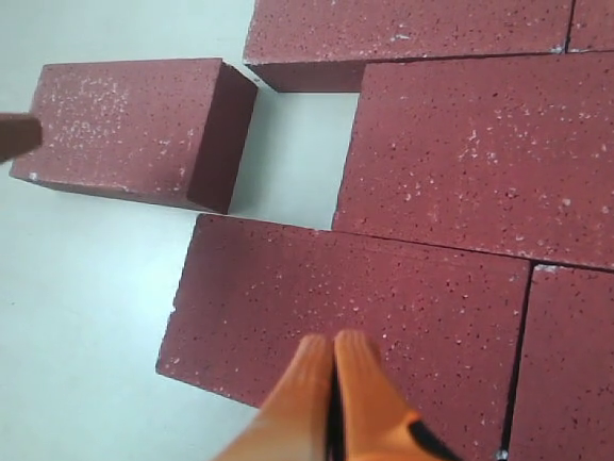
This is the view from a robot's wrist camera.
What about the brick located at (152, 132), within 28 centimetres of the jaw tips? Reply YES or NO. NO
